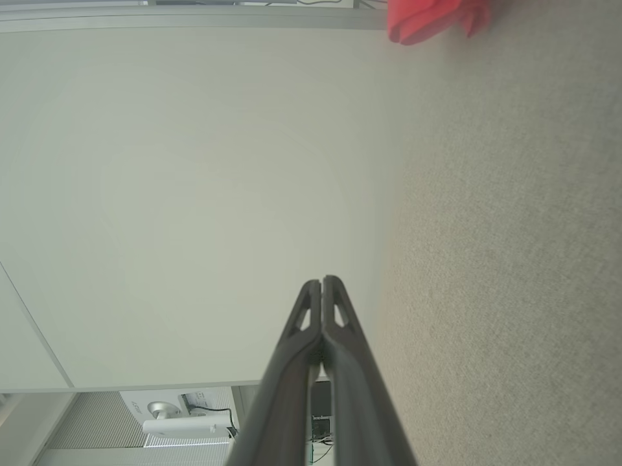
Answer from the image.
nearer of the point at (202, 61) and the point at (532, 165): the point at (532, 165)
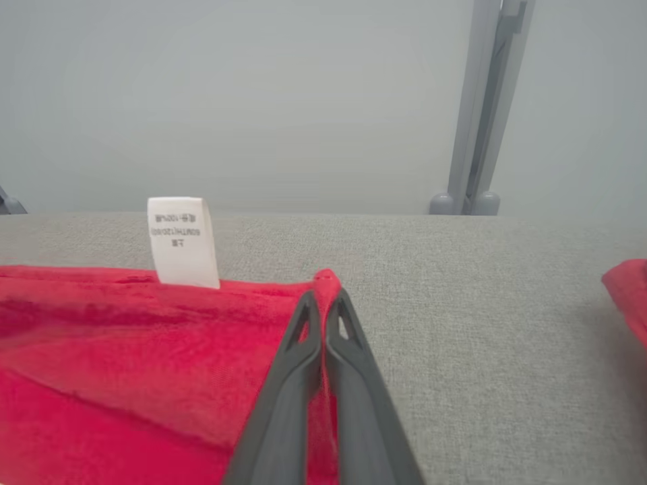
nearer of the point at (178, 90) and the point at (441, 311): the point at (441, 311)
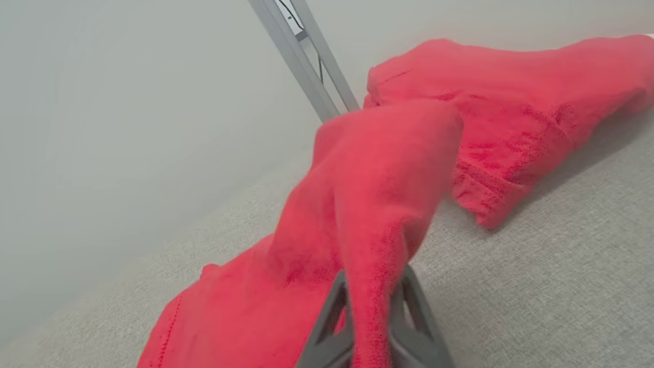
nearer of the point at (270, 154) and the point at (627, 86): the point at (627, 86)
